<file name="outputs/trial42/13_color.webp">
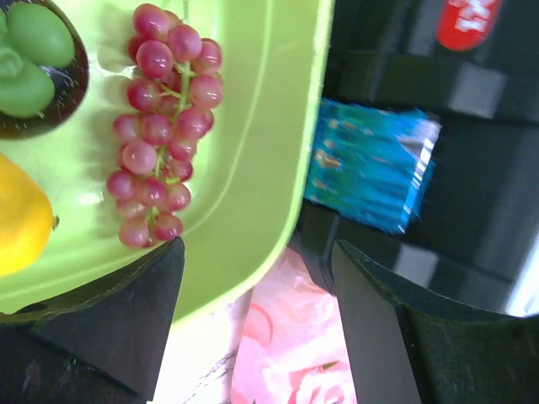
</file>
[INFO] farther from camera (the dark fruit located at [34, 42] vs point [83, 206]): point [83, 206]
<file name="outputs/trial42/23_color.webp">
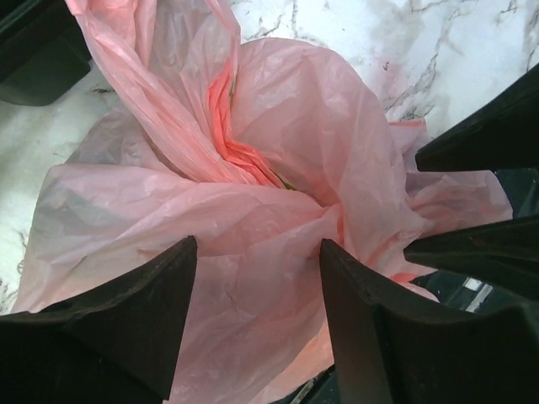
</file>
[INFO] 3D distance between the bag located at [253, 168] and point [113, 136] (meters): 0.069
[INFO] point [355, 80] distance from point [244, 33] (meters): 0.132
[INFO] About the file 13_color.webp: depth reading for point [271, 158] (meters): 0.224
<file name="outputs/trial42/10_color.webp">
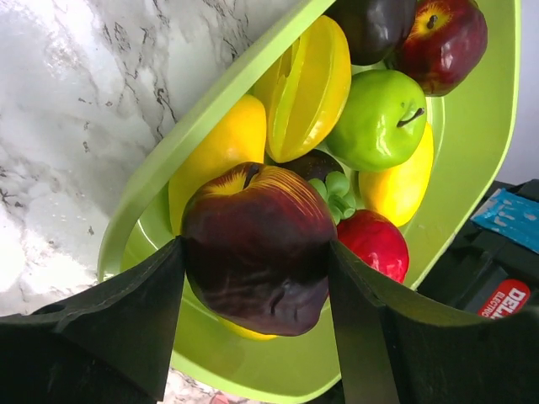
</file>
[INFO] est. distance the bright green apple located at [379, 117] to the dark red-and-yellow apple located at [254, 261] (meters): 0.150
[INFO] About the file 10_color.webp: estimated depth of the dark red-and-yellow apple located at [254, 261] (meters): 0.129
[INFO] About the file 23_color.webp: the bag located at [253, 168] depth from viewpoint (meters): 0.156
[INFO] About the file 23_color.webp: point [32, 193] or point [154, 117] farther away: point [32, 193]
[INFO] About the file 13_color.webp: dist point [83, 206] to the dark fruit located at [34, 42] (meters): 0.109
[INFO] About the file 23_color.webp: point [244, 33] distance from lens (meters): 0.237
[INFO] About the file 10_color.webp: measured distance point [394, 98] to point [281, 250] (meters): 0.154
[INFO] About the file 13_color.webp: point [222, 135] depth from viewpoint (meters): 0.243
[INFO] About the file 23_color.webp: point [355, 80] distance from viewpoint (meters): 0.141
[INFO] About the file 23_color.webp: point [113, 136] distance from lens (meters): 0.158
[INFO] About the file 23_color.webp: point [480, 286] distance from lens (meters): 0.294
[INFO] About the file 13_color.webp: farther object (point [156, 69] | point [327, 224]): point [327, 224]
